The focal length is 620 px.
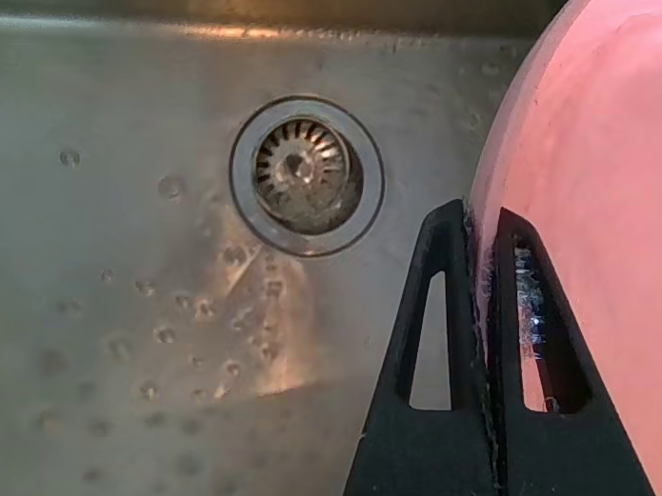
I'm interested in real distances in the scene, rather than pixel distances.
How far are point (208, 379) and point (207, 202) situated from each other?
0.115 m

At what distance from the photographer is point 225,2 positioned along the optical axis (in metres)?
0.396

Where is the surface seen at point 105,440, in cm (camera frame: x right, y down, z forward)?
(-13.3, 11.5, 38.8)

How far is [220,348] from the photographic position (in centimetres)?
41.7

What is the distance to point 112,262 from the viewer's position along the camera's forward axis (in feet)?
1.297

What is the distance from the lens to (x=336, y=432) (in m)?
0.443

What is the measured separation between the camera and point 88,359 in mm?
387

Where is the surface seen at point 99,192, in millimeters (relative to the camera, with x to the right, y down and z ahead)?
(-138, -33, 394)

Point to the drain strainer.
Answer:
(303, 173)

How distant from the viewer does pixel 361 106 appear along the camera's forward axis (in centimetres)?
46.0

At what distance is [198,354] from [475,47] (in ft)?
1.046

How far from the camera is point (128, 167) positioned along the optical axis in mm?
401

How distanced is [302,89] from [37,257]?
0.200m

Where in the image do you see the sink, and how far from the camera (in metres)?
(84,282), 0.389 metres

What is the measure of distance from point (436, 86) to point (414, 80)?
0.020 meters

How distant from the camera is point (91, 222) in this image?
393 millimetres
